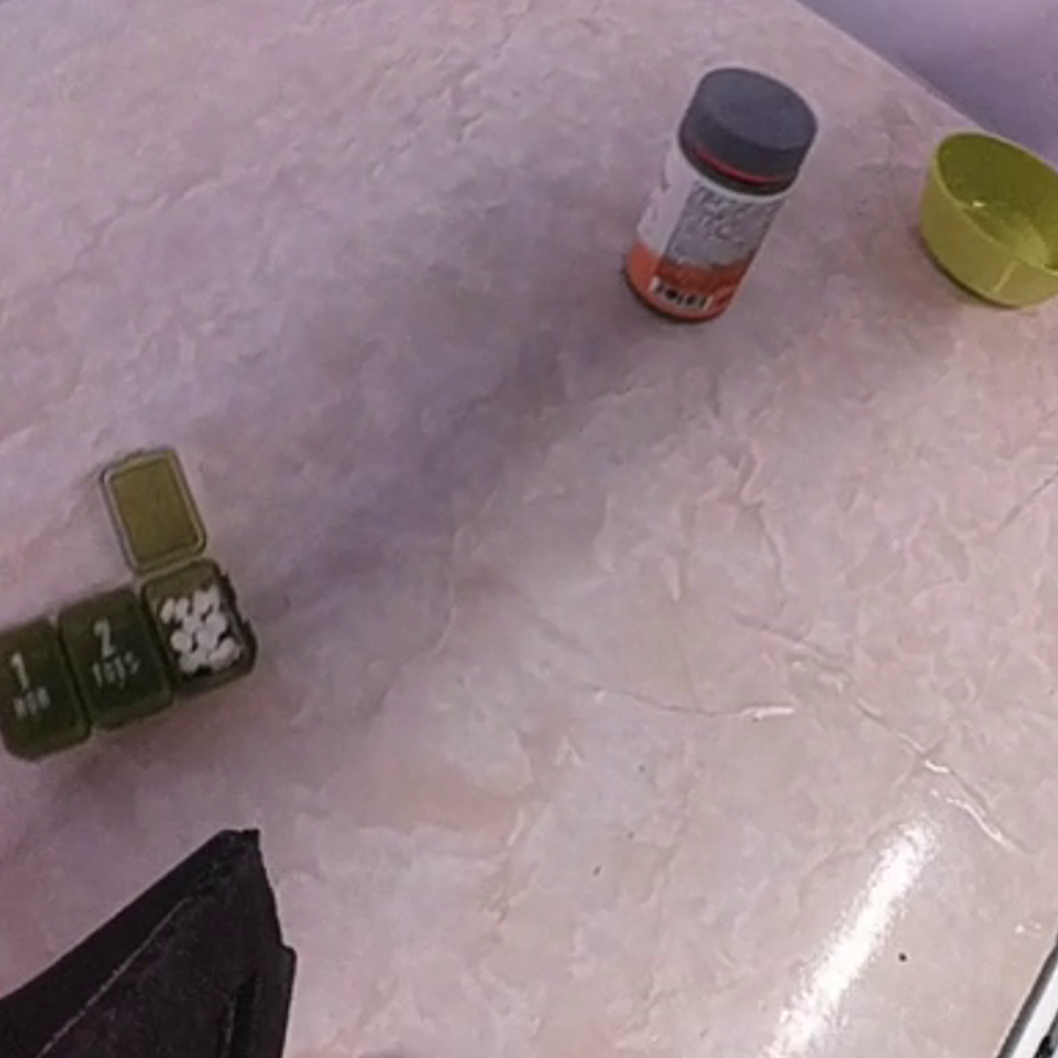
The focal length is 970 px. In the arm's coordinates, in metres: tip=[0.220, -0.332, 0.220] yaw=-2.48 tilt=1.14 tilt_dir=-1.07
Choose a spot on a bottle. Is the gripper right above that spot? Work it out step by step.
Bottle: at (746, 133)
Spot straight below the gripper: (463, 987)
Error right in the image ≈ 0.063 m
Error up in the image ≈ 0.283 m
Image right, in the arm's axes = (cos(yaw), sin(yaw)) = (cos(-2.48), sin(-2.48)) = (-0.789, -0.614)
Image up, in the arm's axes = (-sin(yaw), cos(yaw)) = (0.614, -0.789)
Move = error right × image right + error up × image up = 0.063 × (-0.789, -0.614) + 0.283 × (0.614, -0.789) = (0.124, -0.262) m
New position = tip + move = (0.220, -0.332) + (0.124, -0.262) = (0.344, -0.594) m
Length of the move = √(0.124² + (-0.262)²) = 0.290 m
Lined up (within 0.02 m)? 0.290 ≥ 0.02, so no
